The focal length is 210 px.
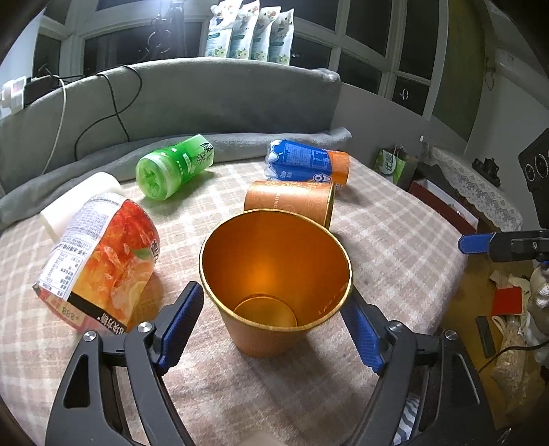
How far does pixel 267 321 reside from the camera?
0.497ft

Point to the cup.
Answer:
(274, 274)

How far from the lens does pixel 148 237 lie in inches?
5.46

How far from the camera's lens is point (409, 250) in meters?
0.242

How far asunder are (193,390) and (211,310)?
0.068m

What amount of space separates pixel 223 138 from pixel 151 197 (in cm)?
17.1

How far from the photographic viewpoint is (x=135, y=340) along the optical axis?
0.198 ft

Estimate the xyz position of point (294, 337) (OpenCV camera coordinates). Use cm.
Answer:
(1.0, 4.6, 8.1)

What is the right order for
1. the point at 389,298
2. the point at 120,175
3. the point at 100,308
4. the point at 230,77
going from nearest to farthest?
the point at 100,308, the point at 389,298, the point at 120,175, the point at 230,77

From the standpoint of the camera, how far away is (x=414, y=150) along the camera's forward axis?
81.2 centimetres

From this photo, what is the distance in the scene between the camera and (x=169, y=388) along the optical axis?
3.96 inches

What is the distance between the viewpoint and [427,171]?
31.20 inches

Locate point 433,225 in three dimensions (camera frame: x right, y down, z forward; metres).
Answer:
(0.295, -0.006, 0.299)

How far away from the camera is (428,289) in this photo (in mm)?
191

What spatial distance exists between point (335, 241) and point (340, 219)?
17.8cm

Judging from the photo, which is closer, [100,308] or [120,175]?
[100,308]

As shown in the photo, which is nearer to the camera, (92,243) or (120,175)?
(92,243)

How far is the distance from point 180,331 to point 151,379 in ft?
0.111
